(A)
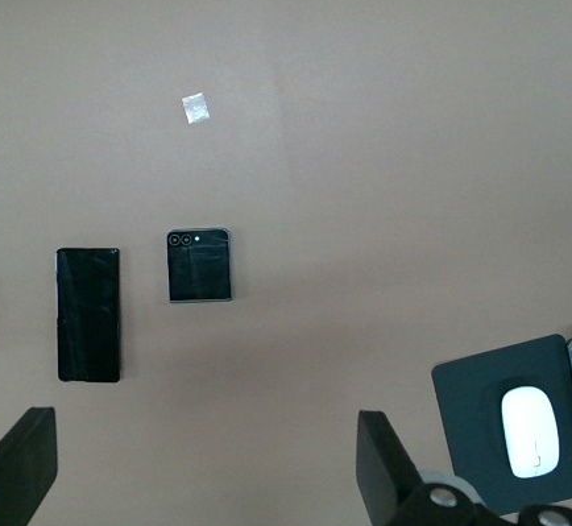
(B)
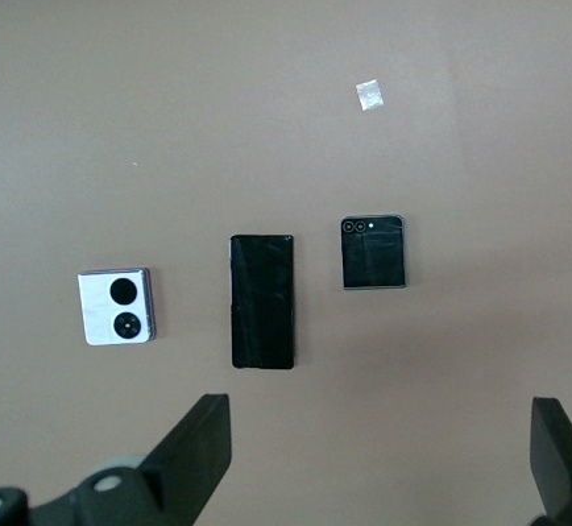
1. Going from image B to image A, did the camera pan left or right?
right
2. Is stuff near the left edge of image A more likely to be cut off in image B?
no
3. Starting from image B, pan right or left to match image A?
right
